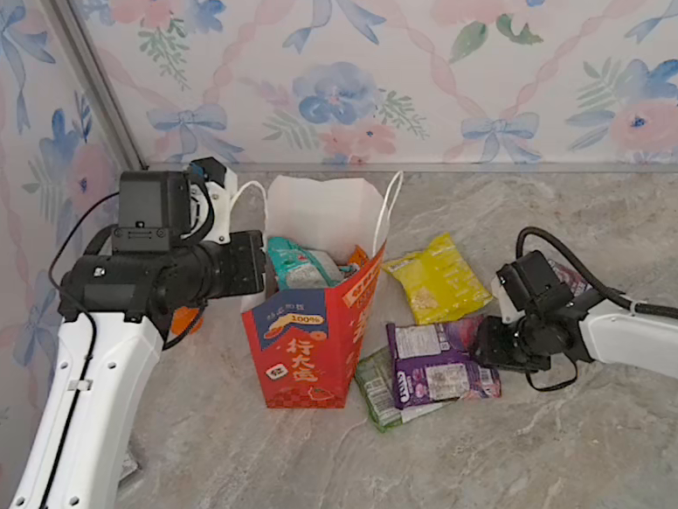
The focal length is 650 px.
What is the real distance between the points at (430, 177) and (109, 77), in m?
0.58
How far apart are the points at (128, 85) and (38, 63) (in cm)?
16.9
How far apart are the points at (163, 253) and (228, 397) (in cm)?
44.0
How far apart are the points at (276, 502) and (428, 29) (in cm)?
73.7
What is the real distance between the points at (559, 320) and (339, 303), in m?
0.25
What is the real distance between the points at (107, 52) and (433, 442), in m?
0.81
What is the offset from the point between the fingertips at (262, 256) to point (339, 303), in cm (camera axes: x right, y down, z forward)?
9.3, 5.4, -1.5
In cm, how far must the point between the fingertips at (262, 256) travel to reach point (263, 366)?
14.9
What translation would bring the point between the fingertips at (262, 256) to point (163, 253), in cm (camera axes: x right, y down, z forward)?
-3.7, -1.0, -21.4
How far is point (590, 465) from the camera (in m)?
0.88
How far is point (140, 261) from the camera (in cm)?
52.2
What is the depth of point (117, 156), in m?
1.20
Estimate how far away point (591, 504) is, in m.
0.85
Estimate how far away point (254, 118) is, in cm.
118.3
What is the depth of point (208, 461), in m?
0.88
